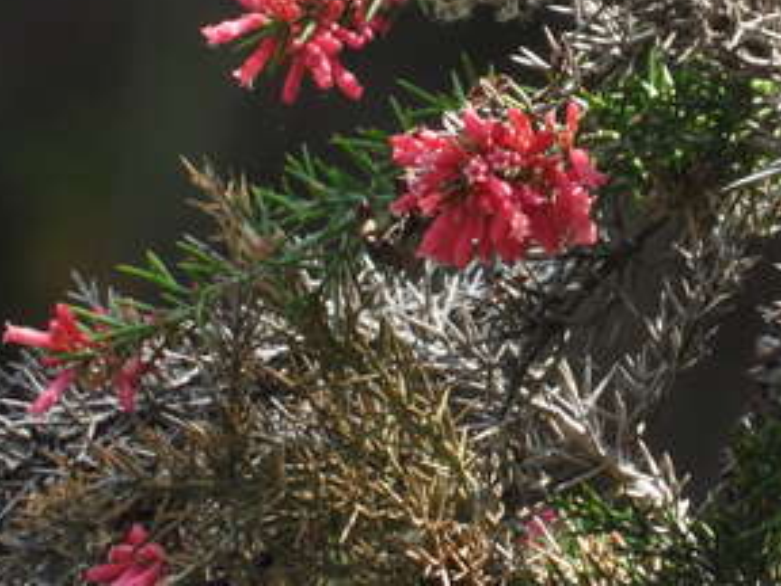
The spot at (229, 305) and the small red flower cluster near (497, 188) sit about eight centimetres from each other.
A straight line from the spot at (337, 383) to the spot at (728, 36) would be eleven centimetres long.
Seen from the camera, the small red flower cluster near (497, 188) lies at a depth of fifty-two centimetres.
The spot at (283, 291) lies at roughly fifty-six centimetres from the camera.
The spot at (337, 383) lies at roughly fifty-five centimetres from the camera.
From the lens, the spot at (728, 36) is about fifty-two centimetres away.
